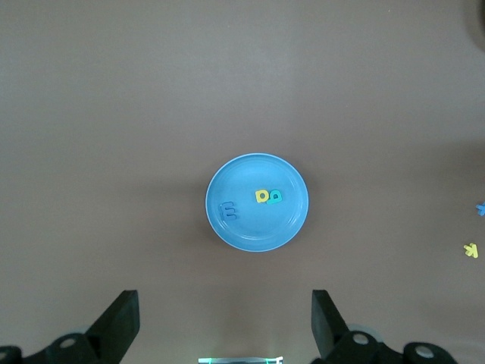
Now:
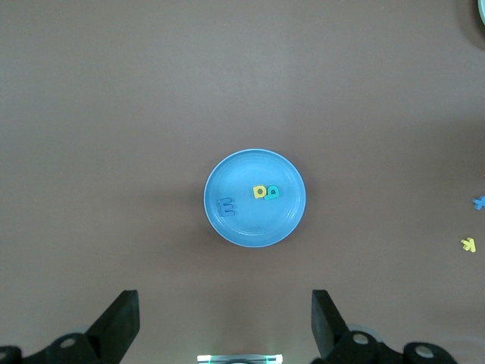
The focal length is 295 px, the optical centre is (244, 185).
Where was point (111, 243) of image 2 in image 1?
[112, 247]
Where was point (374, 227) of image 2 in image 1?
[377, 232]
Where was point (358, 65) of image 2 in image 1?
[363, 69]
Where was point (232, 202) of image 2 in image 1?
[234, 206]
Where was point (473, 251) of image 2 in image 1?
[475, 257]
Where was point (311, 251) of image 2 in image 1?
[312, 255]
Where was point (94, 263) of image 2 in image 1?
[94, 266]
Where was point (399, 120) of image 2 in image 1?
[404, 125]
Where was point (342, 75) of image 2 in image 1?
[347, 79]
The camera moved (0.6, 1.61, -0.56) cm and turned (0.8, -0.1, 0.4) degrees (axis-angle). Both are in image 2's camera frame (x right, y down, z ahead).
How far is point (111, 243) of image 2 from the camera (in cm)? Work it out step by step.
Same point in image 1: (112, 247)
Lens distortion: small
Corrected for the turn = (112, 247) rotated by (-0.8, 0.1, -0.4) degrees = (113, 252)
Parallax in y = 252 − 243 = 9 px, too small to triangulate
Depth ≈ 60.8 cm
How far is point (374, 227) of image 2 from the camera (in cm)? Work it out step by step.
Same point in image 1: (377, 232)
Lens distortion: small
Corrected for the turn = (377, 232) rotated by (-0.8, 0.1, -0.4) degrees = (378, 235)
Parallax in y = 235 − 227 = 8 px, too small to triangulate
Depth ≈ 61.8 cm
